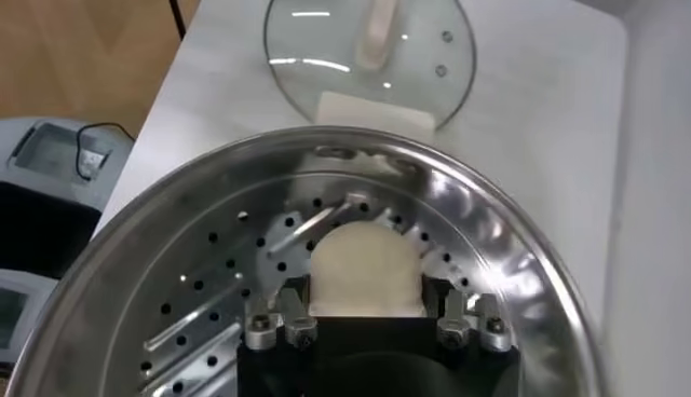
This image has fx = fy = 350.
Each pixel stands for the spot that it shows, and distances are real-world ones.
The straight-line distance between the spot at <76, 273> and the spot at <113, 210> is 10 inches.
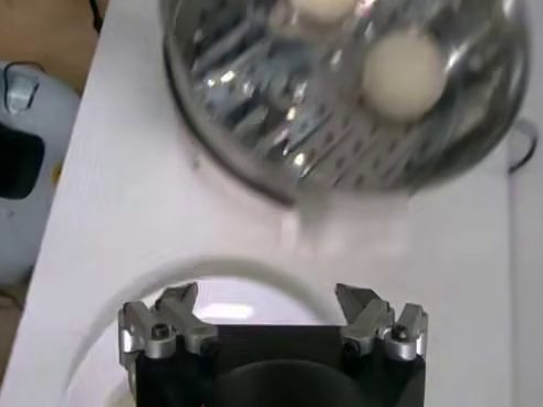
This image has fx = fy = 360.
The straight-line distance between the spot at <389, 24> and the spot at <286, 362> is 14 inches.
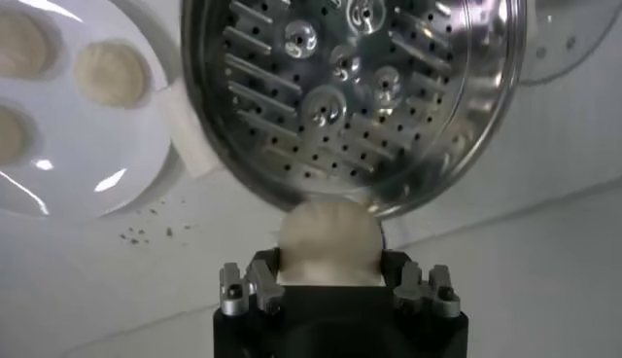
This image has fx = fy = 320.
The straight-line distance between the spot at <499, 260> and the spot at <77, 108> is 26 inches.
